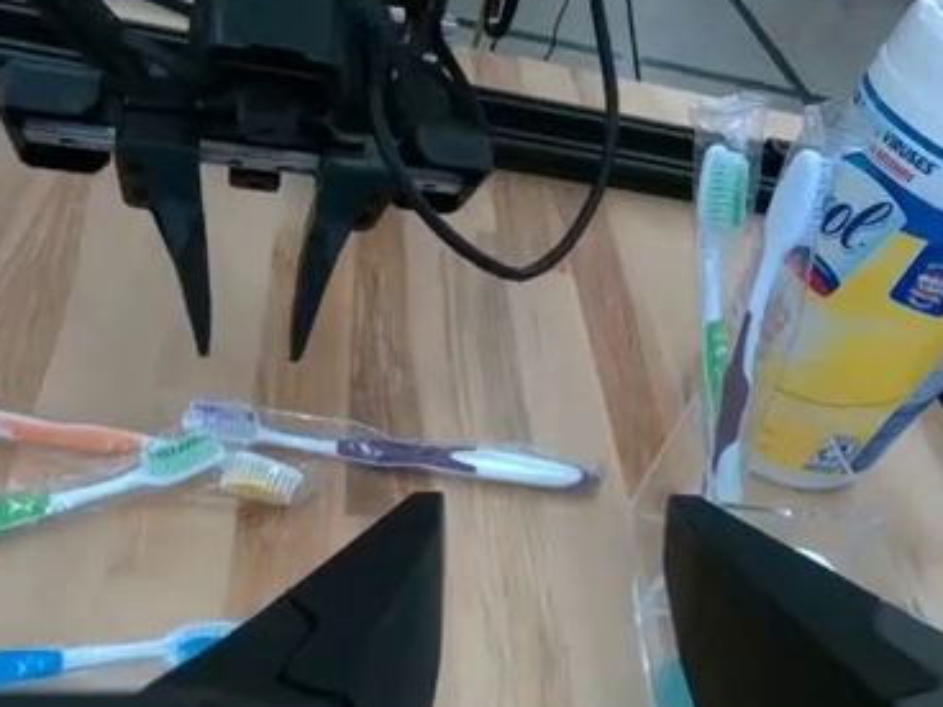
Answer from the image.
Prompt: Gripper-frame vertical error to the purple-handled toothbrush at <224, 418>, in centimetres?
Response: 8.2 cm down

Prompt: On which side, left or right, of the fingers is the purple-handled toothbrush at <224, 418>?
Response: left

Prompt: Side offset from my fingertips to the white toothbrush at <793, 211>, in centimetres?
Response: 9.0 cm right

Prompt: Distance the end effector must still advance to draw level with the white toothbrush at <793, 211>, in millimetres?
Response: 169 mm

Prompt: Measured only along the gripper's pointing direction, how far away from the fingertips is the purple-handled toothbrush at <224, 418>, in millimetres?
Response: 229 mm

